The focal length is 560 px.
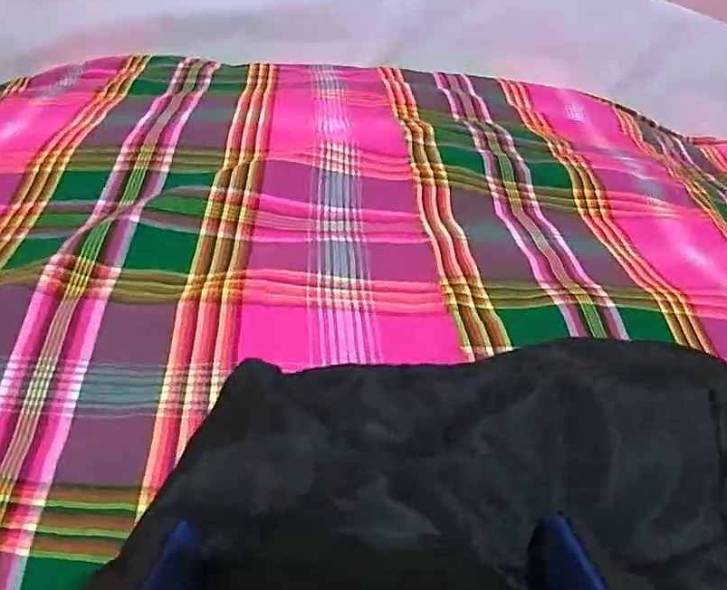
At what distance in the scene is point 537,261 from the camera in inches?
12.97

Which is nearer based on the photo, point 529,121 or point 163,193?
point 163,193

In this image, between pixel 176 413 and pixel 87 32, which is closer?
pixel 176 413

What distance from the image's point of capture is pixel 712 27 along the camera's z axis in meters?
0.559

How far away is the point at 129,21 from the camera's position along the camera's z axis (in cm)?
54.3

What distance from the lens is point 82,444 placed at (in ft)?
0.602

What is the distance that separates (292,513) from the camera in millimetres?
120

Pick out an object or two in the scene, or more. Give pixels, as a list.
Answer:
- black jacket [603, 474]

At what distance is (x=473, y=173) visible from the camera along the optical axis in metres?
0.407

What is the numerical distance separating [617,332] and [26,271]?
31.4 centimetres

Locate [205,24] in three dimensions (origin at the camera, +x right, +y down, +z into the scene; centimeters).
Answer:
(-17.4, -30.8, 55.7)

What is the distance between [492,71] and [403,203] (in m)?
0.349

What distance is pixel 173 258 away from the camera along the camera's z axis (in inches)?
11.00

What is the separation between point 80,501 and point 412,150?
13.30 inches

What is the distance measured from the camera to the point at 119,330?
234mm

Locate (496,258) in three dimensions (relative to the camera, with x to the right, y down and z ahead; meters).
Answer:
(0.079, -0.023, 0.326)

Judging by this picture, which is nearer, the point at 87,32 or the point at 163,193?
the point at 163,193

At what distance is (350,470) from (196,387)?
0.109 meters
